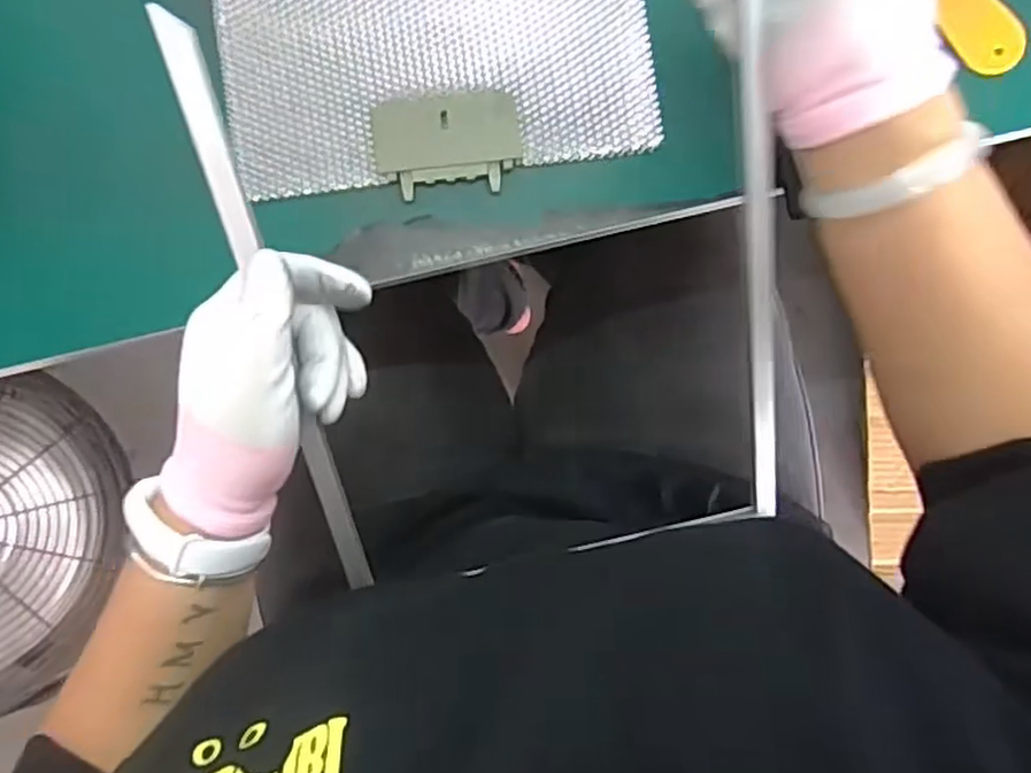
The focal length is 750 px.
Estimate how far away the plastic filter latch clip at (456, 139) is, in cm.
44.7
